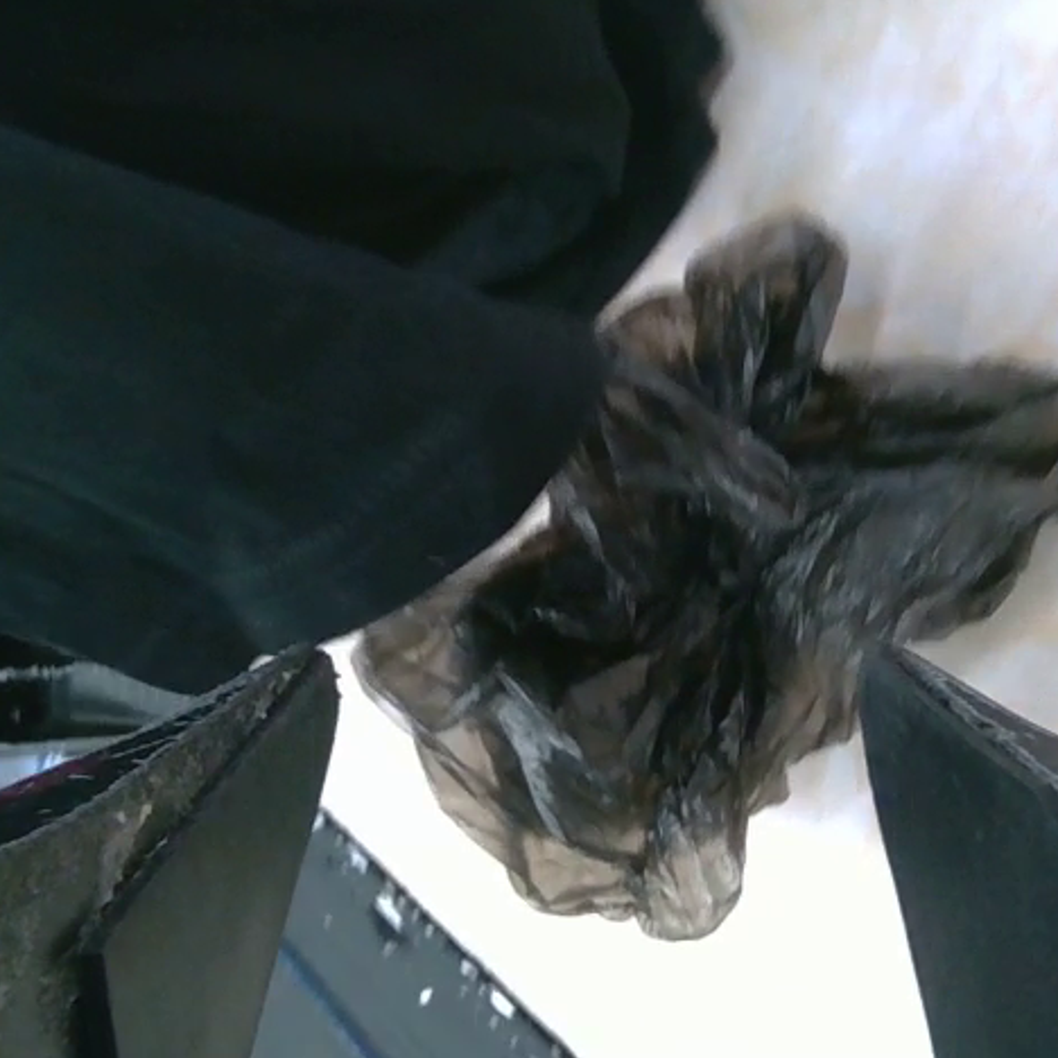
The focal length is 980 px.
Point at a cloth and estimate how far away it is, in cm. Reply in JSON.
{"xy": [152, 254], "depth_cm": 13.0}
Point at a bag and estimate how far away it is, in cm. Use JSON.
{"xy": [559, 677], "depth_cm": 21.0}
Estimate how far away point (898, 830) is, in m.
0.13
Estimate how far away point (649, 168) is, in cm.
32.6
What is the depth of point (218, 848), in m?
0.10
